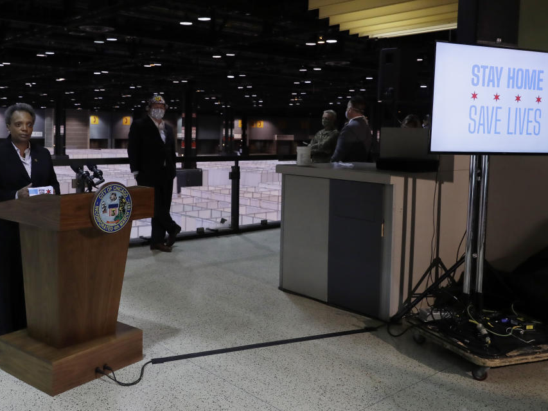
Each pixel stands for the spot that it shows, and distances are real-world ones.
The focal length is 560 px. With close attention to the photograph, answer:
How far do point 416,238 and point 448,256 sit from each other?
1.32 feet

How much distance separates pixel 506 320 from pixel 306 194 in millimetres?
1574

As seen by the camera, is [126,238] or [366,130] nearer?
[126,238]

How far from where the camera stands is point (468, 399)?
2560 mm

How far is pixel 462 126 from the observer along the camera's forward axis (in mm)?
2810

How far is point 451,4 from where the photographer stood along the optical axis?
5.14 m

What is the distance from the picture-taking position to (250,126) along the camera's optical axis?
40747 millimetres

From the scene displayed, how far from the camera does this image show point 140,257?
525 centimetres

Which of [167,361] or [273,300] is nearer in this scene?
[167,361]

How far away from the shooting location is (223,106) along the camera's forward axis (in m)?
31.9

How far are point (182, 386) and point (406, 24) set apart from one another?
4793 millimetres

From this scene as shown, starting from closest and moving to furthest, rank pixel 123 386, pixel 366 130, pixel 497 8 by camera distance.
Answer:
pixel 123 386 → pixel 497 8 → pixel 366 130

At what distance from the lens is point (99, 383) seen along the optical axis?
8.61ft

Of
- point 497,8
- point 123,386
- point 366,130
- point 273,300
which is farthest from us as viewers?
point 366,130

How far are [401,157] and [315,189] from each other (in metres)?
0.66

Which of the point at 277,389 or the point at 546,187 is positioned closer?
the point at 277,389

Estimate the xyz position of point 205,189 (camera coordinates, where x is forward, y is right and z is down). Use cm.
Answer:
(692, -85, -19)

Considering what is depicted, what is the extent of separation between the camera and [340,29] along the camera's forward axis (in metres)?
6.69

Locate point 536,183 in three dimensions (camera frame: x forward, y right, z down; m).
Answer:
(3.67, 1.72, -0.15)

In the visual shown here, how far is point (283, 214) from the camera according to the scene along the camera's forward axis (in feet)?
13.9

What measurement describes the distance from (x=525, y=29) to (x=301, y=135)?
37991 mm

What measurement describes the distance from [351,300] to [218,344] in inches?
41.5

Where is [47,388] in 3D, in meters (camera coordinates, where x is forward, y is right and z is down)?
(2.51, -1.01, 0.82)
